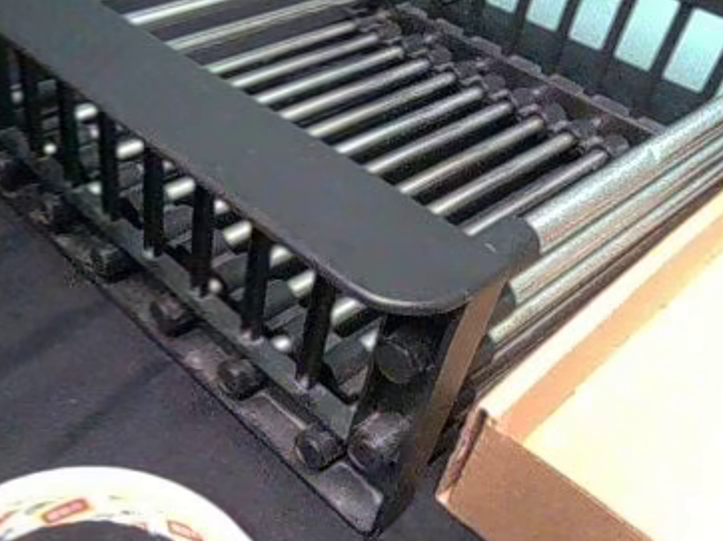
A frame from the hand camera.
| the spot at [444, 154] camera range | 34.6 centimetres |
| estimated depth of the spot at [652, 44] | 45.2 centimetres |
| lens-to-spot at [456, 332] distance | 15.0 centimetres |
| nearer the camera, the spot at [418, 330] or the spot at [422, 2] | the spot at [418, 330] |
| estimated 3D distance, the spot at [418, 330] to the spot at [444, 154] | 19.8 centimetres |
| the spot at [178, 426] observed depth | 21.6 centimetres |
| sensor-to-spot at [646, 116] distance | 36.7 centimetres |
